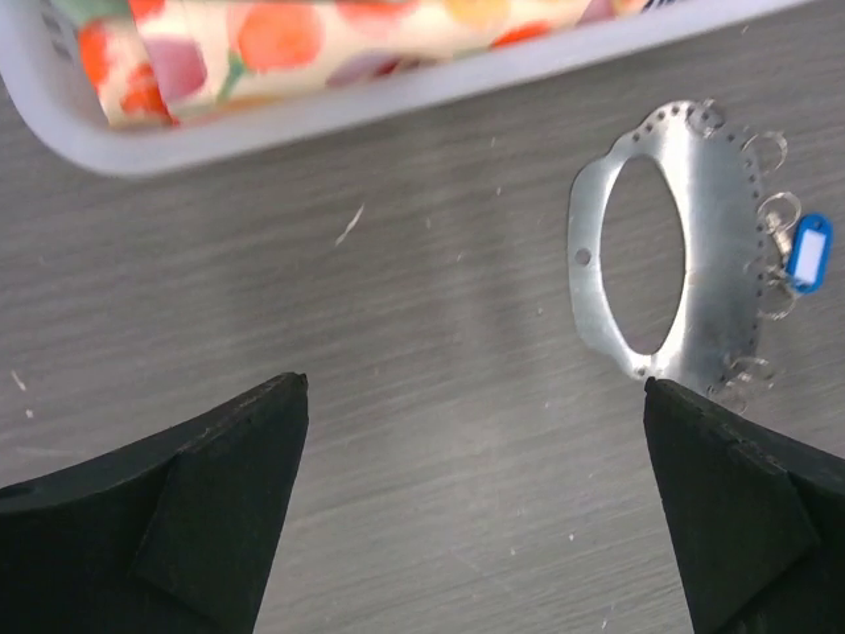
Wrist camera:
Prompt: Which side of the frame, right or left, is free of the basket at column 31, row 38?
Response: Right

Prompt: The basket at column 31, row 38 never gets reached by a sideways scan starting at the image centre if the scan goes which way, right or left?
Response: Right

Prompt: On a centred gripper, which side is a bumper pad against the blue tag at column 804, row 270 least needed, right or left?
Response: Left

